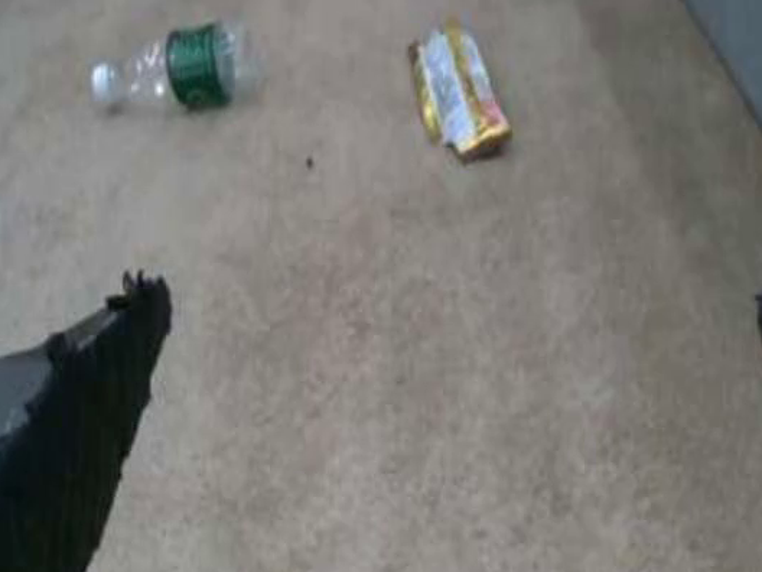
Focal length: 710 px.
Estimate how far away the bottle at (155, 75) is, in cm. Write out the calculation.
Actual size ≈ 18.0 cm
Edges: (91, 89), (253, 56)
Size in pixels = sqrt((253 - 91)^2 + (89 - 56)^2) = 165 px
Depth = focal length * actual size / size in pixels = 710 * 18.0 / 165 = 77.5 cm
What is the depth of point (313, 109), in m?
0.751
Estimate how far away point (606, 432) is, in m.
0.460
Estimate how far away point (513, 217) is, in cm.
60.8
